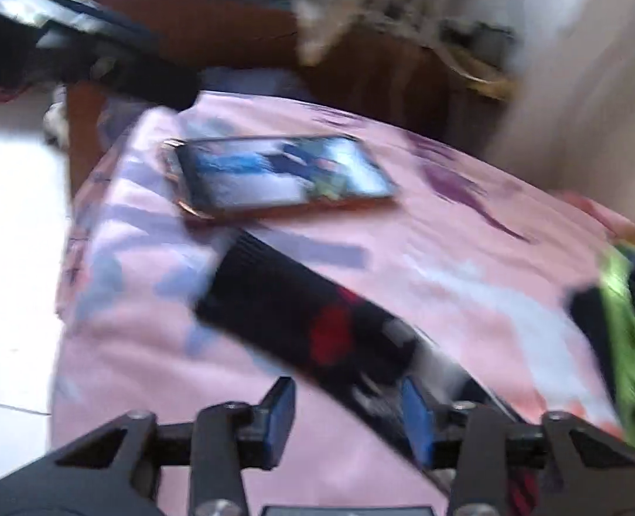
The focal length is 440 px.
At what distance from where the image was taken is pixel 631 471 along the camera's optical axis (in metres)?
0.053

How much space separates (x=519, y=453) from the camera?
0.256 ft

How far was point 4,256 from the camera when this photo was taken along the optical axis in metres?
0.976

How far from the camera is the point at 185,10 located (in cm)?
56.8

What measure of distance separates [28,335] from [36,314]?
6.4 cm

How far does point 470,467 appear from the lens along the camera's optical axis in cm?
6.5

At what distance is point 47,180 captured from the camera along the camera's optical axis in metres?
1.221

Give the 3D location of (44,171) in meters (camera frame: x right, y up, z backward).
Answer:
(-0.925, 0.307, -1.246)

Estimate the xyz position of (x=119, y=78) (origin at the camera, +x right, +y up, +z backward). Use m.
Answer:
(-0.161, 0.147, -0.306)

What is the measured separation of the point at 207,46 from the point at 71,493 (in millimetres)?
690

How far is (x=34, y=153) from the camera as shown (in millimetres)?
1298

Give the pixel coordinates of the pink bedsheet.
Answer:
[134, 318]

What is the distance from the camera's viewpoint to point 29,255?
1.007m

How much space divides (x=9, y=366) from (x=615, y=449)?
105.8 cm
